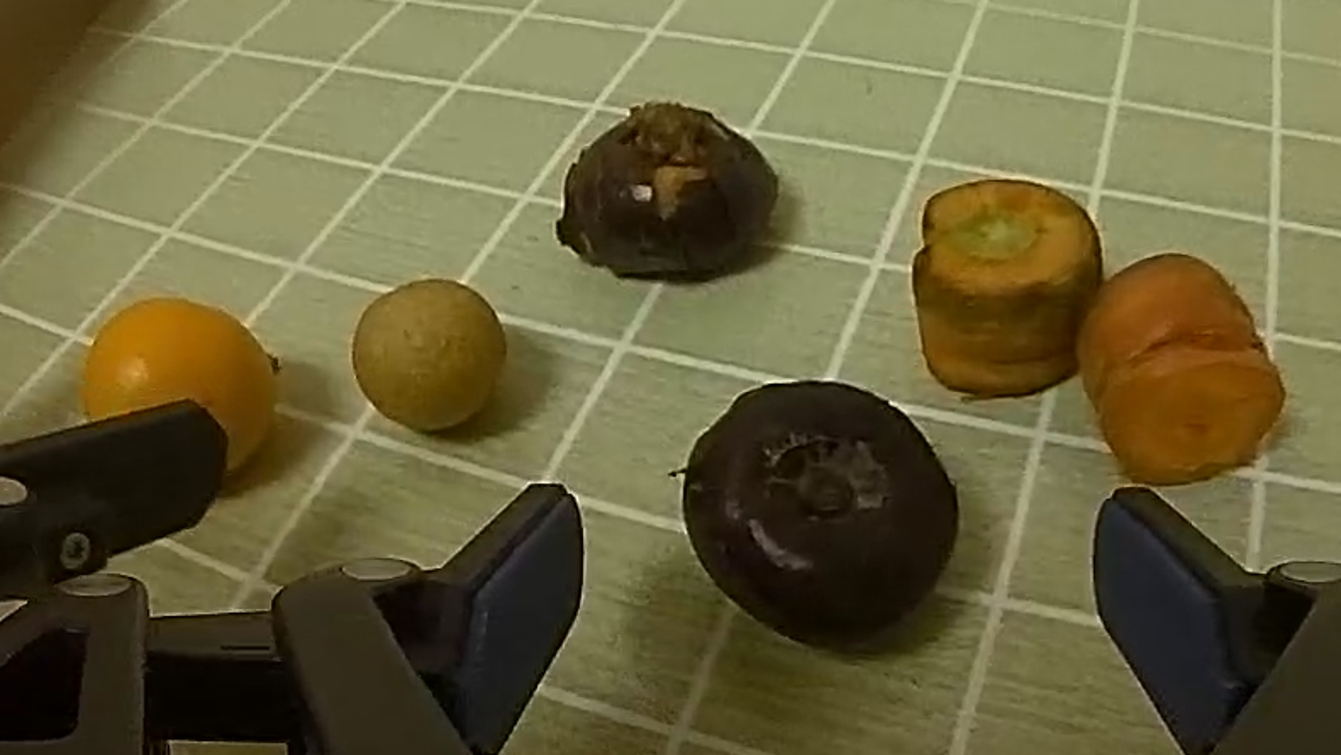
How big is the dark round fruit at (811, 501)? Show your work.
Physical size ≈ 4.0 cm
Opposite edges: (720, 416), (923, 606)
Apparent size = √((923 − 720)² + (606 − 416)²) = 278 px
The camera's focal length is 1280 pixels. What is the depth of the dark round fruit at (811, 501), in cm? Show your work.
Depth = focal length × physical size / apparent size = 1280 × 4.0 / 278 = 18.4 cm
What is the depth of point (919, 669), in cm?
17.6
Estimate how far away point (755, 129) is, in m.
0.282
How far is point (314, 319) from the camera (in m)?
0.234
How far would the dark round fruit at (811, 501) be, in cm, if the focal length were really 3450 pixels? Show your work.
Depth = focal length × physical size / apparent size = 3450 × 4.0 / 278 = 49.6 cm
